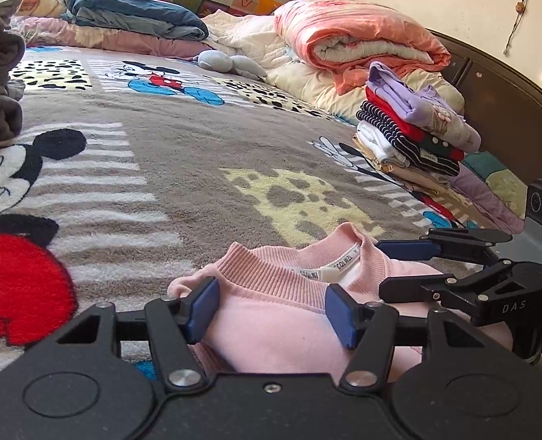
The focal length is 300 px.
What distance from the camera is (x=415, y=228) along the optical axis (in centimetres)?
35.0

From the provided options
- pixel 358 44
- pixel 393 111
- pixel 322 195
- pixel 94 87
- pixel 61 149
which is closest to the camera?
pixel 61 149

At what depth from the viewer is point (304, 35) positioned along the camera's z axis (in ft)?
2.655

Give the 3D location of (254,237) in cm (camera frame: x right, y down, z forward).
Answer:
(-1.2, 1.3, 21.5)

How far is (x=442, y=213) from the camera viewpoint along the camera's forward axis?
47.7 centimetres

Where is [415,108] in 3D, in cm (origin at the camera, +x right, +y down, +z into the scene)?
(24.3, -18.8, 43.6)

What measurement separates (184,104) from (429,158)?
46.0 cm

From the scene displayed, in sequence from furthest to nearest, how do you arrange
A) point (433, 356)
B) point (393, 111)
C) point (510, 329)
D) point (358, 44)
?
point (358, 44), point (393, 111), point (510, 329), point (433, 356)

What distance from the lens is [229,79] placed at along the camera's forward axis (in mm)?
819

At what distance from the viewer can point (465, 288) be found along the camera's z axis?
0.513 feet

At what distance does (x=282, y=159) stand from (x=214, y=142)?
8.8 cm

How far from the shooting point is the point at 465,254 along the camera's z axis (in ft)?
0.720

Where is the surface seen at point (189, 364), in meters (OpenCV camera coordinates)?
(-0.019, 0.034, 0.063)

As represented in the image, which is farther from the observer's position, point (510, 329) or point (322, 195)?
point (322, 195)

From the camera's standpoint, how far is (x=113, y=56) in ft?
2.204

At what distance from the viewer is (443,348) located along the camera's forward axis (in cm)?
6.3

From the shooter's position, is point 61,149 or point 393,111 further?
point 393,111

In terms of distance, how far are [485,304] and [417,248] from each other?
4.01 inches

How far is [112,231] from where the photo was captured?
0.528 feet

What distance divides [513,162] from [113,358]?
1.247 meters

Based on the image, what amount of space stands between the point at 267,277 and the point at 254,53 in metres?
1.179

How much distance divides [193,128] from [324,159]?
0.644ft

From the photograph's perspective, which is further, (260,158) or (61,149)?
(260,158)
